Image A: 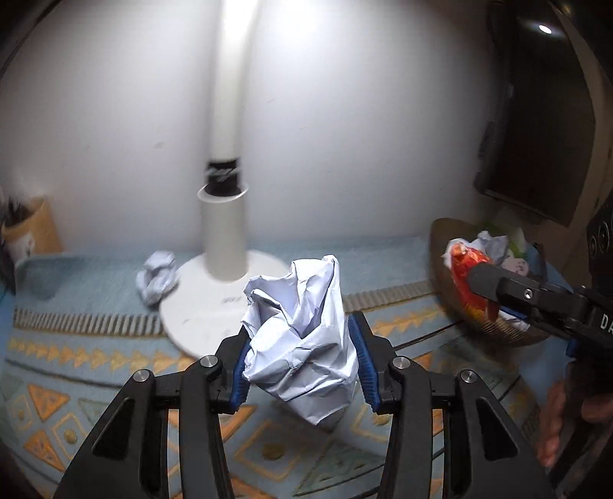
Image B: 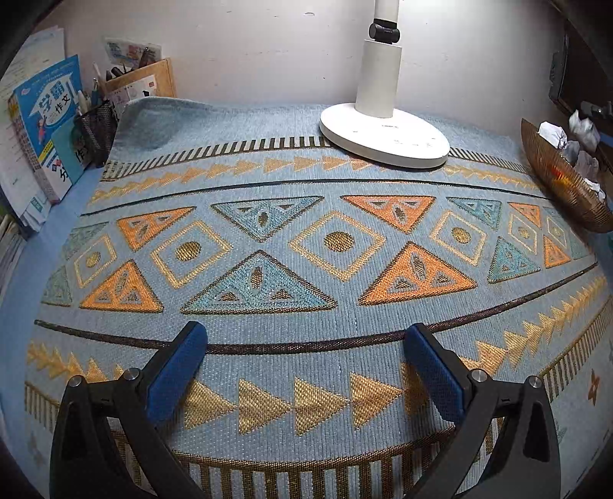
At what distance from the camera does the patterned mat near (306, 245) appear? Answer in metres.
0.146 meters
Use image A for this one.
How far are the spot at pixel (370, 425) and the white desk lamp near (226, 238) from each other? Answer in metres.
0.223 meters
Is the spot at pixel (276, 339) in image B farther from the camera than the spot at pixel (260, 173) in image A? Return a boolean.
false
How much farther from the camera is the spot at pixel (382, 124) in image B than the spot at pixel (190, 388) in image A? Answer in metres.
0.166 meters
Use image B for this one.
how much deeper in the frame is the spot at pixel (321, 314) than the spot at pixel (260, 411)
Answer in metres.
0.030 meters
